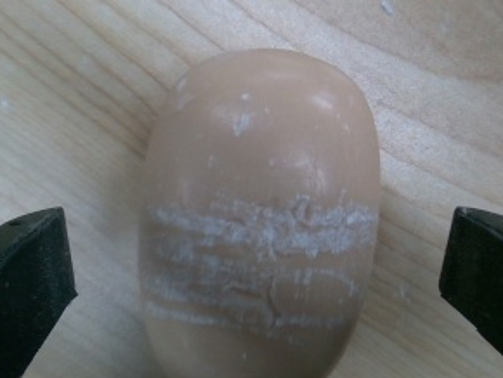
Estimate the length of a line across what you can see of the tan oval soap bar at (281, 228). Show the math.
Actual size ~ 4.5 cm
Edges: (141, 218), (376, 236)
Size in pixels = sqrt((376 - 141)**2 + (236 - 218)**2) = 236 px
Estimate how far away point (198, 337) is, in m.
0.074
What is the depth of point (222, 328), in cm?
7.2
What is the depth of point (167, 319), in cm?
7.5
